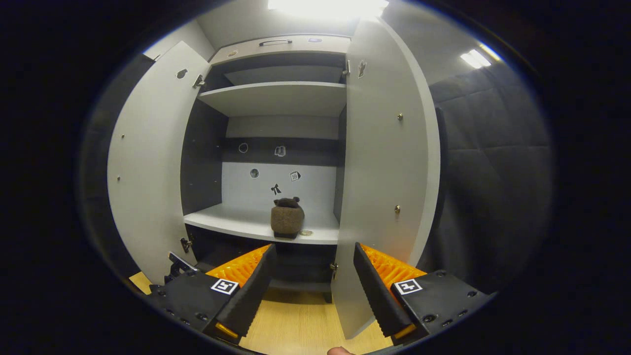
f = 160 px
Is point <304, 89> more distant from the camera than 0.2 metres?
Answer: yes
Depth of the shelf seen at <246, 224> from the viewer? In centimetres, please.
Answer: 39.3
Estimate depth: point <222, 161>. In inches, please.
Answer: 23.0
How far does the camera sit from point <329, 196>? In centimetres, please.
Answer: 61.8
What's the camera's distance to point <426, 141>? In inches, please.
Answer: 3.8
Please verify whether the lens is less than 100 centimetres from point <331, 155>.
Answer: yes
